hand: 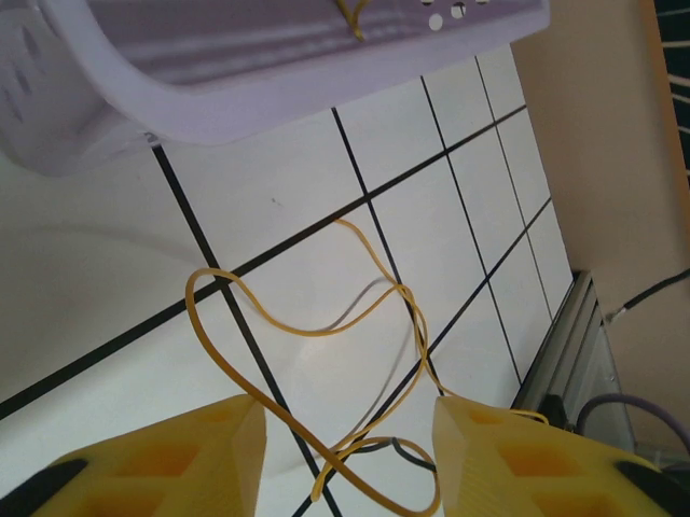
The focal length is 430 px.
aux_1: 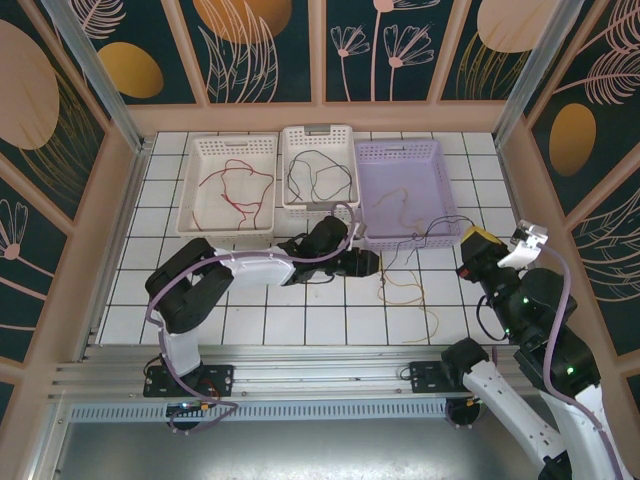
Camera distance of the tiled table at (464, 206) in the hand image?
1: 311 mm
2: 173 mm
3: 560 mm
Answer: 1: 311 mm
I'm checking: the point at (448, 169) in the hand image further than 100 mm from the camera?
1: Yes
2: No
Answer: 1: Yes
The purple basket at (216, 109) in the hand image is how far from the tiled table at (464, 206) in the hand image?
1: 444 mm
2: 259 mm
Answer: 2: 259 mm
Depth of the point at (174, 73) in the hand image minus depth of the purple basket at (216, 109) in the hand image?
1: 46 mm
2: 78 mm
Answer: 2: 78 mm
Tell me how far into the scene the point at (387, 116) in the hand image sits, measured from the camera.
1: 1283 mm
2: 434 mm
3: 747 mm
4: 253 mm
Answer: 4: 253 mm
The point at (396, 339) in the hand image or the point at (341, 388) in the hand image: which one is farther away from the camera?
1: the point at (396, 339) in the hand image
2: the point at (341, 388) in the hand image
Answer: 1: the point at (396, 339) in the hand image
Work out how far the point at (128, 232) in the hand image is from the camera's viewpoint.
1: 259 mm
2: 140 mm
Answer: 2: 140 mm
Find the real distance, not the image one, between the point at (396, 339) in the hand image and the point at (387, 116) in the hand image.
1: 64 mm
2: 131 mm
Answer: 2: 131 mm
